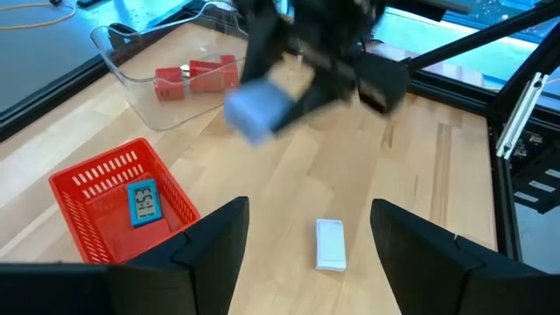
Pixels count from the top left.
Point (233, 250) nearer to the lens than point (457, 255)? Yes or no?
no
Point (367, 170) nearer to the lens than point (408, 255)? Yes or no?
no
please estimate depth for point (398, 180)
A rough figure will do.
0.45 metres
please estimate depth for point (147, 108)
A rough figure will do.
0.49 metres
distance camera point (429, 166)
A rough figure will do.
0.47 metres
What is the distance between point (233, 250) and point (367, 170), measured point to point? A rough figure will do.
0.40 metres
